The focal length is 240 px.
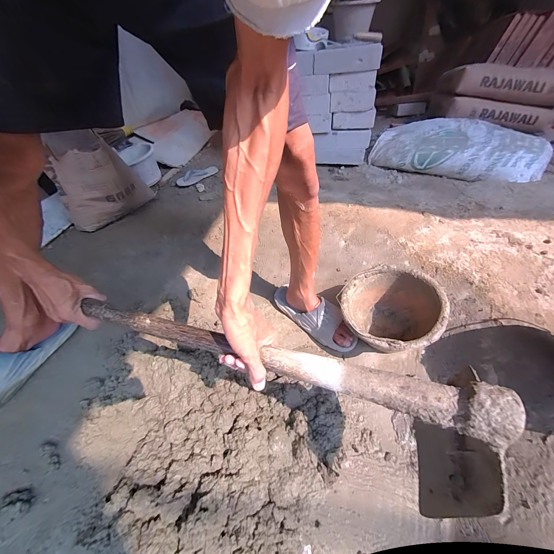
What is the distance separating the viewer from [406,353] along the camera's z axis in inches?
28.14

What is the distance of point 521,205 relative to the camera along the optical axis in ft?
3.30

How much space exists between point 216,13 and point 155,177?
1.25 metres

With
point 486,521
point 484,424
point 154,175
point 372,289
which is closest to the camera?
point 484,424

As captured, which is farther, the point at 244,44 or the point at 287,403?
the point at 287,403

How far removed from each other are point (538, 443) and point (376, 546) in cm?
37.5

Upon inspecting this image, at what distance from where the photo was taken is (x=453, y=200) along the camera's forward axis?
1099 millimetres

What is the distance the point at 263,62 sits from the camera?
0.25 meters

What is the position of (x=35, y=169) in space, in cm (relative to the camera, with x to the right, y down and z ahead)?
(-44.4, -19.8, 45.0)

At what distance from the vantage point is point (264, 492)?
0.48 meters

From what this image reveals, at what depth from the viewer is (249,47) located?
235 millimetres

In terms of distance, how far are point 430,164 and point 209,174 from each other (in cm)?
120.8

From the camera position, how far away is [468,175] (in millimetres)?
1162

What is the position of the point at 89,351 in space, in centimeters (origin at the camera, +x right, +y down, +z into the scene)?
(-54.7, 21.8, 71.4)

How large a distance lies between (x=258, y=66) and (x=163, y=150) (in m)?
1.67

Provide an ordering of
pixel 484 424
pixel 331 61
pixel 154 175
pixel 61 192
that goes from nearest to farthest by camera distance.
1. pixel 484 424
2. pixel 61 192
3. pixel 331 61
4. pixel 154 175

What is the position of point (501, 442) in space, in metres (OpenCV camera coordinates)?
(0.243, 0.179, 0.265)

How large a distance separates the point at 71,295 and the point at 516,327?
105.0 centimetres

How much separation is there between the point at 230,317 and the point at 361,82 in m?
1.29

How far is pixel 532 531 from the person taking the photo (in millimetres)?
414

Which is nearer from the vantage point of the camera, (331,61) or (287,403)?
(287,403)

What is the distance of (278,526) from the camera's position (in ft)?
1.48

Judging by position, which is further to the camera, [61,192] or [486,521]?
[61,192]
